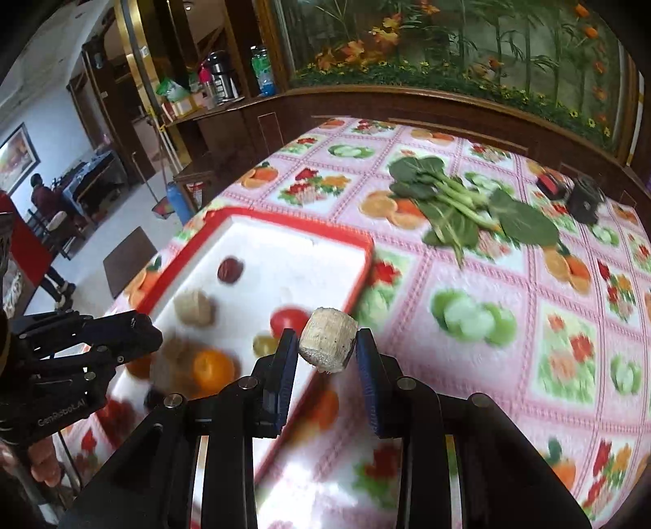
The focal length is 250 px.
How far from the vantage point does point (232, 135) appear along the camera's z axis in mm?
1224

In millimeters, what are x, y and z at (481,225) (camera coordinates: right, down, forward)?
(182, -53, 244)

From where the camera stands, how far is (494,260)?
21.9 centimetres

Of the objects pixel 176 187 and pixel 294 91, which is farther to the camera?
pixel 176 187

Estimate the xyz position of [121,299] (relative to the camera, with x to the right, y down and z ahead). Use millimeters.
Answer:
(-273, 38, 256)

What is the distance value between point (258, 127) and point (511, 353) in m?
1.433

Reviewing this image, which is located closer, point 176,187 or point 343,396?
point 343,396

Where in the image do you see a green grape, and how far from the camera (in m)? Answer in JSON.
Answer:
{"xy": [265, 344], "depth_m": 0.183}

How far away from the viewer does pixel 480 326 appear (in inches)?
7.13

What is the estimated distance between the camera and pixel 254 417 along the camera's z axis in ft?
0.223

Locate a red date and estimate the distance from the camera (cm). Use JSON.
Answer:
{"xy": [230, 269], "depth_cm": 24.4}

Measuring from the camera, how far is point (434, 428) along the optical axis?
0.182ft

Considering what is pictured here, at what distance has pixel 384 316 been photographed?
206mm

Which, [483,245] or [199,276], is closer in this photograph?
[483,245]

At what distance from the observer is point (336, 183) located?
0.345 m

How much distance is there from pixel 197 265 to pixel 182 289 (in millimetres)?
36

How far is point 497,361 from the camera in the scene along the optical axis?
159 mm

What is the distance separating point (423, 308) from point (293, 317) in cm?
11.1

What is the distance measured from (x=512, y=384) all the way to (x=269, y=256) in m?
0.266

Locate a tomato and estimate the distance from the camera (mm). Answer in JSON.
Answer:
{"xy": [290, 320], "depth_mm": 186}
